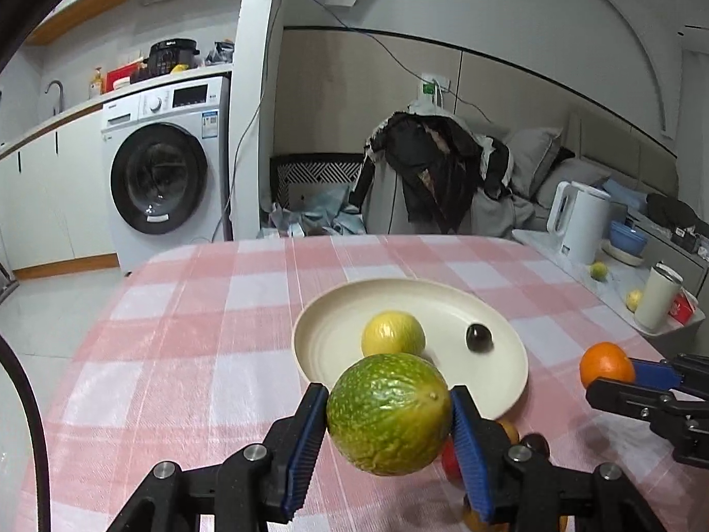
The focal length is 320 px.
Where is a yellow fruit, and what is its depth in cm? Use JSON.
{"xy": [394, 336], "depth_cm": 22.5}
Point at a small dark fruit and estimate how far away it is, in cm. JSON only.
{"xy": [479, 337], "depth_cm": 27.7}
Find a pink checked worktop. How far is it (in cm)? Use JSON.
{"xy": [190, 378], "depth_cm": 21.9}
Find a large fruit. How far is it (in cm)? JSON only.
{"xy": [390, 413], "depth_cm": 9.3}
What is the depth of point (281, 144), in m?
1.517
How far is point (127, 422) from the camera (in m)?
0.168
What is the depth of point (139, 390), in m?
0.195
